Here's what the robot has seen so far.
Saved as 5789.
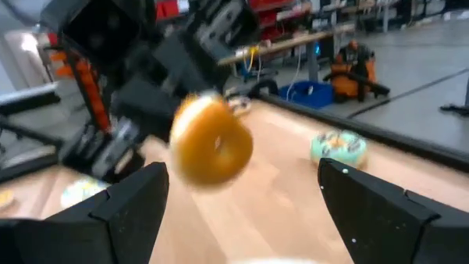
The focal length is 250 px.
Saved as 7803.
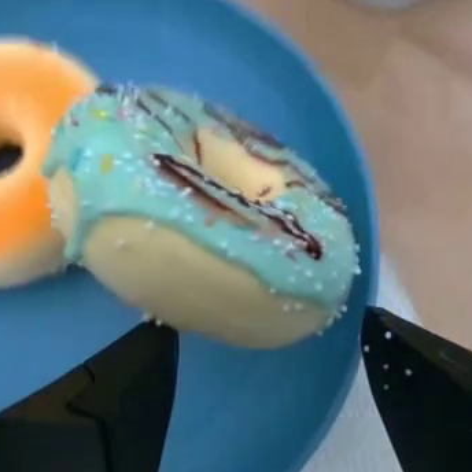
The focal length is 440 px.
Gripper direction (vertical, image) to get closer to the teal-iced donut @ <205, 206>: up.
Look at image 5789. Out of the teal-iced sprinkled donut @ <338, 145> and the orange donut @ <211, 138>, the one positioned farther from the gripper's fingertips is the teal-iced sprinkled donut.
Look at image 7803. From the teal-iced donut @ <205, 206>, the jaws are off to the right as seen in the photo.
